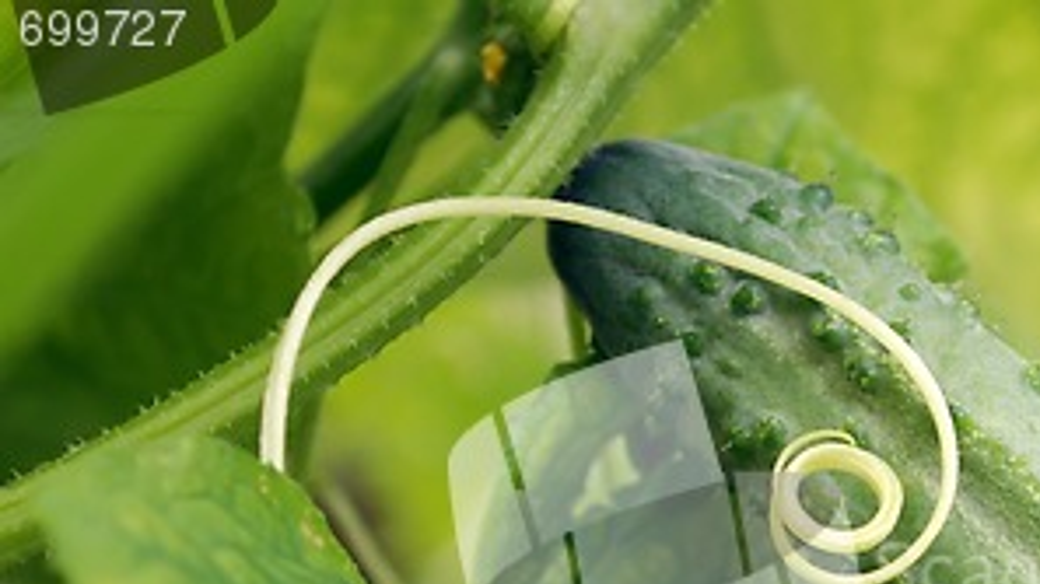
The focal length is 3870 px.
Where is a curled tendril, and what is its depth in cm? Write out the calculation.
Position in the image: (793, 456)
Opposite edges: (330, 253), (954, 484)
Size in the image = √((954 - 330)² + (484 - 253)²) = 665 px
True size ≈ 7.2 cm
Depth = focal length · true size / size in the image = 3870 · 7.2 / 665 = 41.9 cm
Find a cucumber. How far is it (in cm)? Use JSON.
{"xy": [1020, 522], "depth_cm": 42.0}
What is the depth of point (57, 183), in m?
0.446
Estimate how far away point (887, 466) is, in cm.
42.1
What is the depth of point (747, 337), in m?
0.431
